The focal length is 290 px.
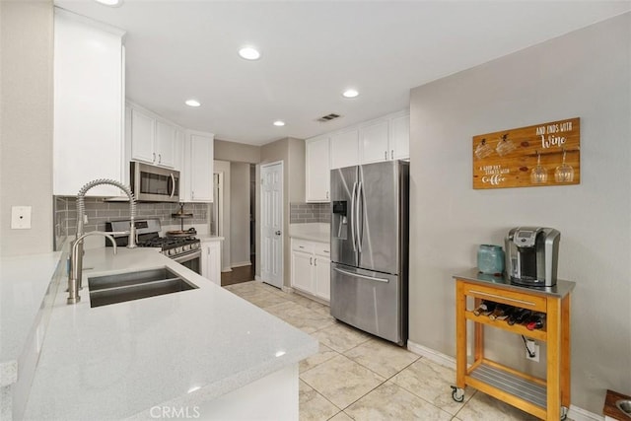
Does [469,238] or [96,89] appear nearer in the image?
[96,89]

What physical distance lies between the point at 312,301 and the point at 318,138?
233cm

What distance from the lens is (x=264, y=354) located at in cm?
82

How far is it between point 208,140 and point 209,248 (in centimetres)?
154

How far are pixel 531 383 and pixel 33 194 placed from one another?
312cm

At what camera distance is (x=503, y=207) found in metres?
2.03

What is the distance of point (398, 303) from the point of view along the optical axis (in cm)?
264

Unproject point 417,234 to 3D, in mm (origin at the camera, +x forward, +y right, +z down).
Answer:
(2535, 899, 209)

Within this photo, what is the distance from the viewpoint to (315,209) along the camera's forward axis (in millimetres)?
4723

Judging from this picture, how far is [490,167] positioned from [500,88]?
56cm

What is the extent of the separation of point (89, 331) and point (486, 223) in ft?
7.65

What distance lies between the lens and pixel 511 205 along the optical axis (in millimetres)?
1997

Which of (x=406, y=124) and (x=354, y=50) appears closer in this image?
(x=354, y=50)

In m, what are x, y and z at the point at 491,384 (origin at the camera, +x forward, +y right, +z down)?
(1.86, 1.14, 1.12)

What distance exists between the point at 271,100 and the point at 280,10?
4.29 ft

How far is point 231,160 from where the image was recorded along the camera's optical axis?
15.1 feet

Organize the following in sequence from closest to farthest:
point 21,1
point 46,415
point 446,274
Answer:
point 46,415
point 21,1
point 446,274

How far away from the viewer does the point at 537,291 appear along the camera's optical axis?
159cm

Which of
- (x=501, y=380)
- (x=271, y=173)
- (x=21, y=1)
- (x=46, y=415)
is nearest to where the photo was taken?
(x=46, y=415)

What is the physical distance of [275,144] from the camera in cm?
457

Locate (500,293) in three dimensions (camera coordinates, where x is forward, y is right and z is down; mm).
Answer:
(1758, 1130, 506)

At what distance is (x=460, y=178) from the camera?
226cm

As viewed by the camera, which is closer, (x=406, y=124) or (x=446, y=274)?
(x=446, y=274)
